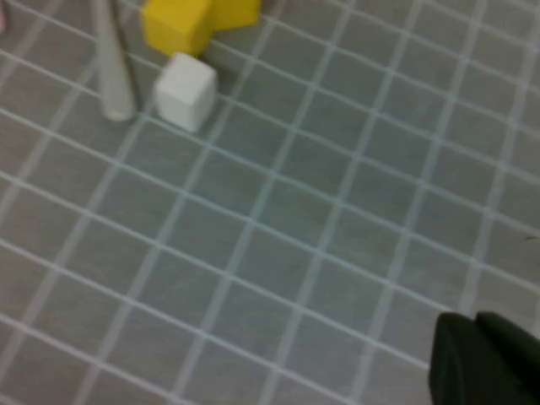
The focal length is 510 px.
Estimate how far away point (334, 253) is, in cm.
33.4
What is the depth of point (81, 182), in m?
0.332
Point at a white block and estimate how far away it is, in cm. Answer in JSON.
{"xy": [186, 83], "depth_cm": 32.2}
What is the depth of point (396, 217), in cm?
34.7
